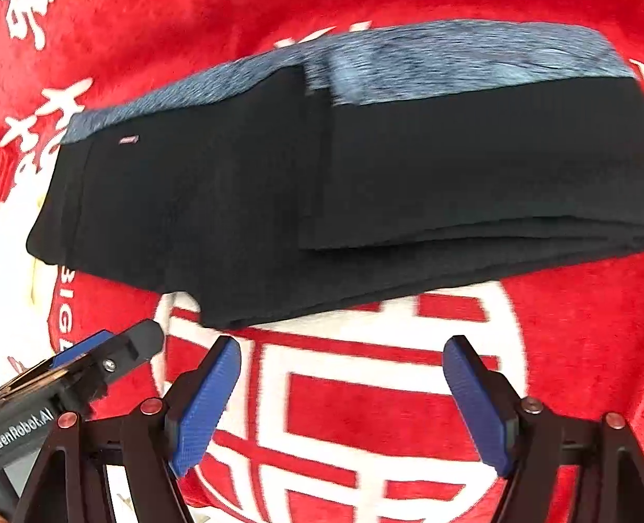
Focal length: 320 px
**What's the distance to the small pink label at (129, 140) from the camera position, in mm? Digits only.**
247

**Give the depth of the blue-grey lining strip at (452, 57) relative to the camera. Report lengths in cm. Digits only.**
14.6

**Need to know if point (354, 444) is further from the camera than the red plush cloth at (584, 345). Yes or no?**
yes

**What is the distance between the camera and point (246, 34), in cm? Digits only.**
26.4

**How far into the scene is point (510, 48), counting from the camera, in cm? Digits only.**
13.5

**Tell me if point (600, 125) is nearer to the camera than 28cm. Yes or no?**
yes

